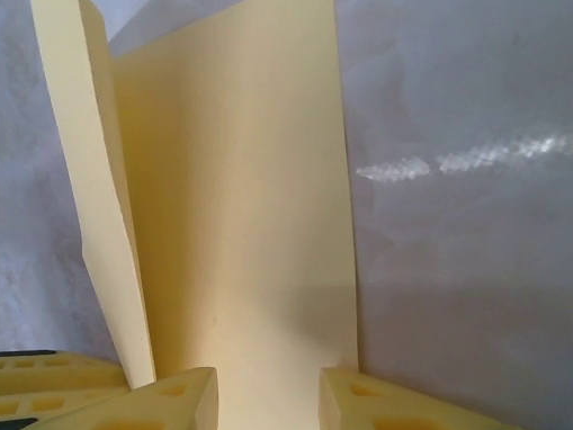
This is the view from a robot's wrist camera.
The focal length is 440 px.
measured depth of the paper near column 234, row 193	10.8 cm
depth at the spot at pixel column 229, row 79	10.2 cm
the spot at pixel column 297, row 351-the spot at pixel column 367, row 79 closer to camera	the spot at pixel column 367, row 79
